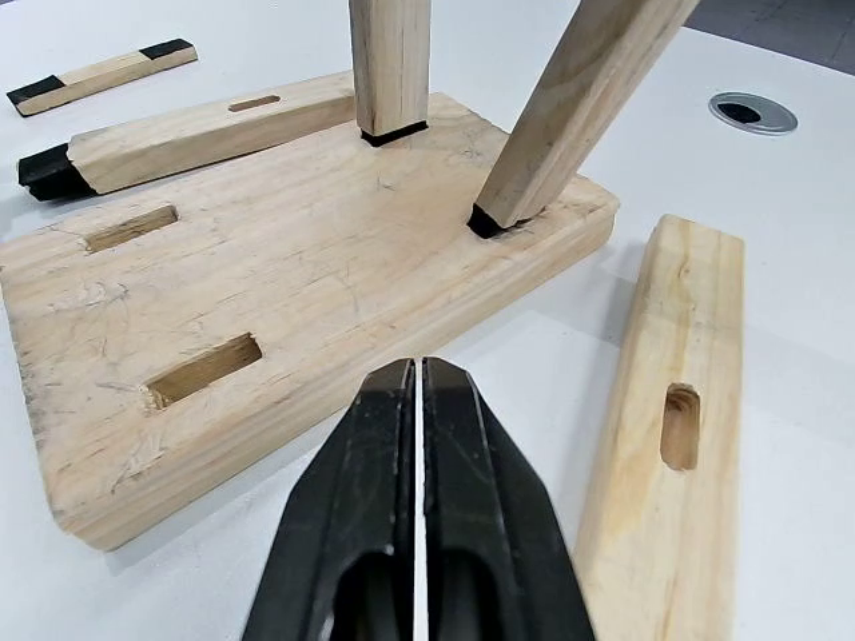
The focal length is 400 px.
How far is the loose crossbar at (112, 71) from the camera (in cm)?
28.0
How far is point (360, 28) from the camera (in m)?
0.183
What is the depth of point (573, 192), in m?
0.188
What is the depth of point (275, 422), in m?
0.136
